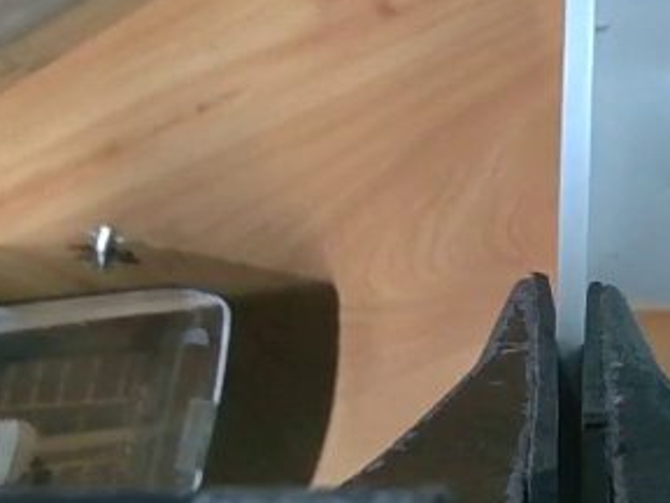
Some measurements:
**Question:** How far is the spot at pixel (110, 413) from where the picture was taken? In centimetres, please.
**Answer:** Roughly 28.1 centimetres.

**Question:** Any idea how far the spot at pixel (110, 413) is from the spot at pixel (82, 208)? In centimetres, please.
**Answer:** 13.4 centimetres or so.

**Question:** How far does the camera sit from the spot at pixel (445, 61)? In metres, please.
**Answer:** Close to 0.353 metres.

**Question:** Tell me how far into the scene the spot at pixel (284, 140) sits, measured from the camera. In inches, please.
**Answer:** Looks like 14.6 inches.

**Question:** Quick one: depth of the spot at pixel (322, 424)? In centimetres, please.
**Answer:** That's 35.5 centimetres.

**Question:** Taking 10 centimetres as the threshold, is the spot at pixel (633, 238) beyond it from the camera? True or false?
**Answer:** true

